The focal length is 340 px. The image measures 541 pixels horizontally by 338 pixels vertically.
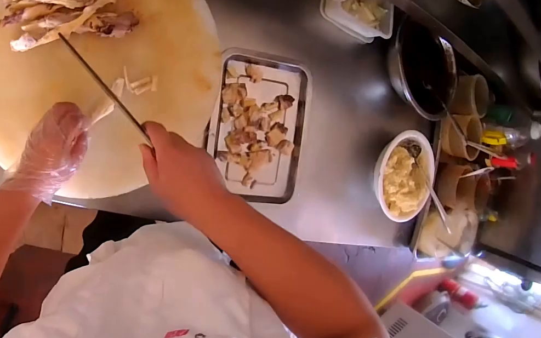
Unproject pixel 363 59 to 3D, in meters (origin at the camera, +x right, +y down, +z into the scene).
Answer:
(0.267, -0.283, 0.858)

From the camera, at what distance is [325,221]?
0.813 meters

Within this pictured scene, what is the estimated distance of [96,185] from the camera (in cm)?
51.2

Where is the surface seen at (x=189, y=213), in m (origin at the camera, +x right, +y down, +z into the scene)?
(-0.096, 0.054, 0.390)

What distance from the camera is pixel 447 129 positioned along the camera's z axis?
90.8cm

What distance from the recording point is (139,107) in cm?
52.2

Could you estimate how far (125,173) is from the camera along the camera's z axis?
0.544 metres

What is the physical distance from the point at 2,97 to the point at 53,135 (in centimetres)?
15.9

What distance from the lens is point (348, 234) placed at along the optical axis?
2.837 feet

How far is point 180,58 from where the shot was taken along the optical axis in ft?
1.749

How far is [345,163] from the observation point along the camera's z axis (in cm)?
84.6

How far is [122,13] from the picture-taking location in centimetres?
47.5

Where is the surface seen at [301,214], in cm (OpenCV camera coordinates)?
(7.4, 10.3, 76.6)
